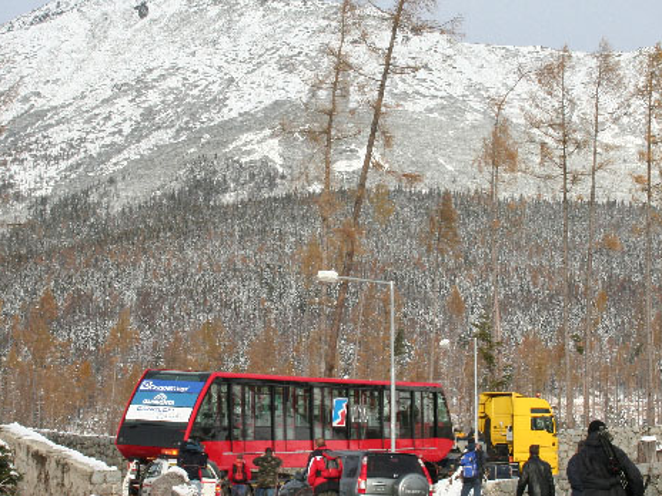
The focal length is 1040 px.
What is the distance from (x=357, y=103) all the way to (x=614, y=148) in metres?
14.2

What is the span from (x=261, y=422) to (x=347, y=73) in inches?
405

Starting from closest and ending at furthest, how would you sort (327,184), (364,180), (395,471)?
(395,471), (364,180), (327,184)

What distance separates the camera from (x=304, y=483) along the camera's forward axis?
1927cm

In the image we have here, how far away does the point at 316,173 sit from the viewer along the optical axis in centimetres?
3112

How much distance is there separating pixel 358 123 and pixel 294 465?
10.4m

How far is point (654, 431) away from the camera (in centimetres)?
4020

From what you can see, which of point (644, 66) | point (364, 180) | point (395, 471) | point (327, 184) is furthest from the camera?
point (644, 66)

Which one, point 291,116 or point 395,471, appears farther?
point 291,116

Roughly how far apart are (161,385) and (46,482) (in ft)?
22.1

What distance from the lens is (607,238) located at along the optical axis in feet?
134

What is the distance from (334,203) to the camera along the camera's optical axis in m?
30.9

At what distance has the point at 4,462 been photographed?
1021 inches

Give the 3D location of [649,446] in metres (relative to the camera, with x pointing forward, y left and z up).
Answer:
(24.30, -7.55, -4.71)

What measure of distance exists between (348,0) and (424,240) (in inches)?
1053

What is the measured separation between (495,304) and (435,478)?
9.27m

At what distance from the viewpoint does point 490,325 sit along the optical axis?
2366 inches

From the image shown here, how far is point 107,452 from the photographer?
126 feet

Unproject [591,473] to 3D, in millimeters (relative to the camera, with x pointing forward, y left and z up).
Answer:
(10443, -2647, -2299)

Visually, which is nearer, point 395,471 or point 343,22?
point 395,471

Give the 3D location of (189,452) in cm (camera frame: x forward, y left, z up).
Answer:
(1911, 261, -377)

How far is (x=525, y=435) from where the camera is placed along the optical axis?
123 ft

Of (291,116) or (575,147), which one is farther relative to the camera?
(575,147)
